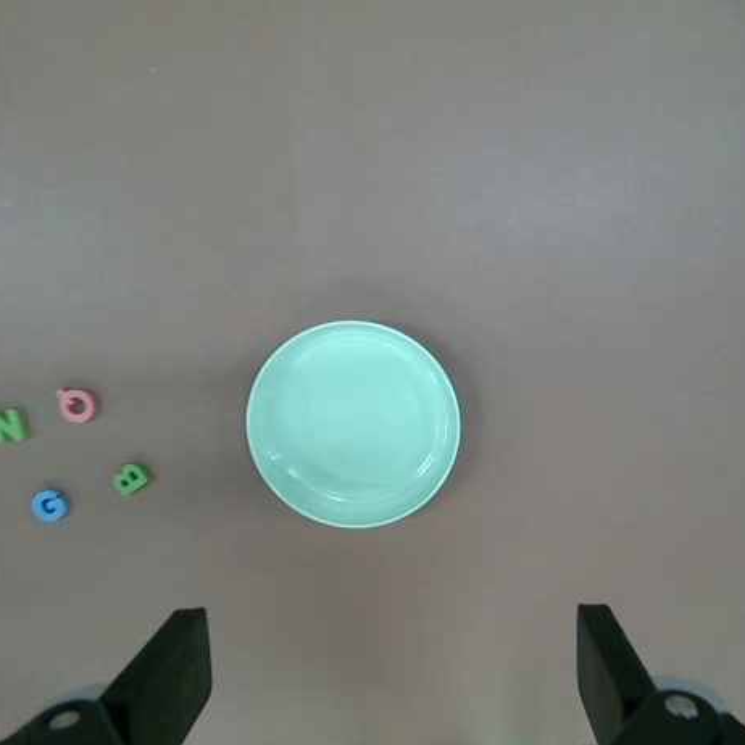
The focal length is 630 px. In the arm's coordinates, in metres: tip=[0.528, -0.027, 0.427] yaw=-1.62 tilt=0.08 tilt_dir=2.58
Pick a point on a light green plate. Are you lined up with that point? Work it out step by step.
Light green plate: pixel (353, 410)
Where the gripper would land: (435, 372)
Offset right in the picture ≈ -0.078 m
Offset up in the picture ≈ -0.039 m
Picture right, in the arm's axes = (cos(yaw), sin(yaw)) = (cos(-1.62), sin(-1.62)) = (-0.049, -0.999)
Picture up, in the arm's axes = (-sin(yaw), cos(yaw)) = (0.999, -0.049)
Move = offset right · picture right + offset up · picture up = -0.078 · (-0.049, -0.999) + (-0.039) · (0.999, -0.049) = (-0.035, 0.080) m
Goal = tip + move = (0.528, -0.027) + (-0.035, 0.080) = (0.493, 0.053) m
Length of the move = √((-0.035)² + 0.080²) = 0.087 m
Lined up (within 0.02 m)? 0.087 ≥ 0.02, so no
